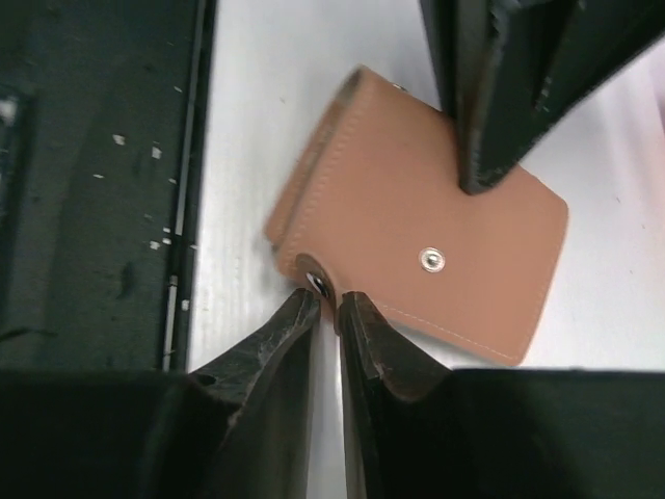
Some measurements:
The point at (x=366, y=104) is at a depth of 16.8 centimetres.
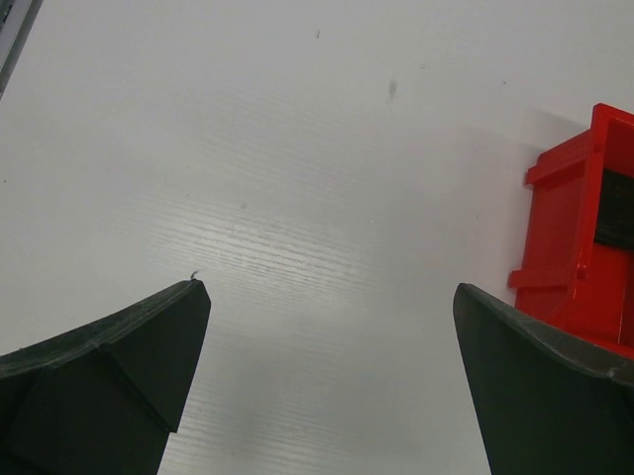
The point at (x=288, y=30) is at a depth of 34.4 centimetres.
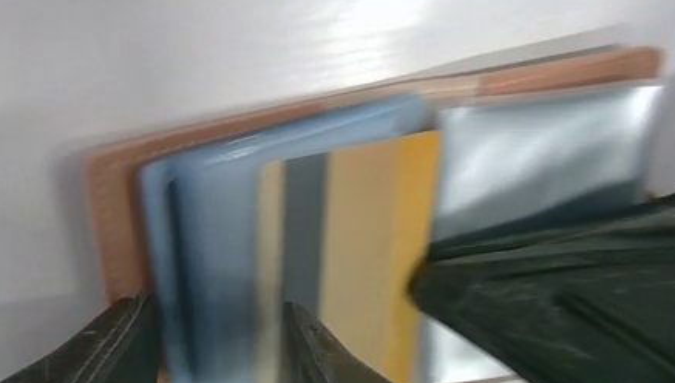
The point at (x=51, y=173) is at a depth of 13.2 centimetres.
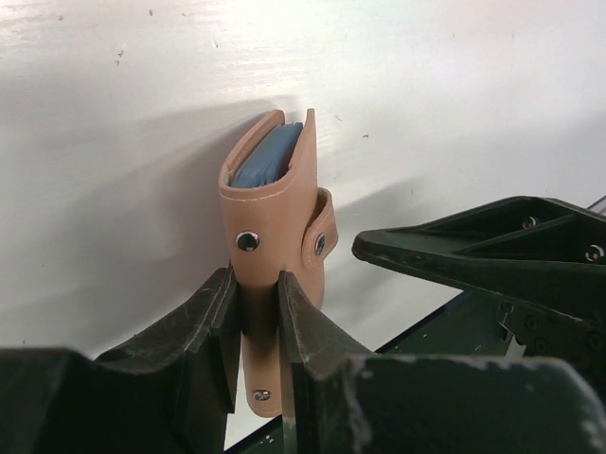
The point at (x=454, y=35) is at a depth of 23.7 centimetres.
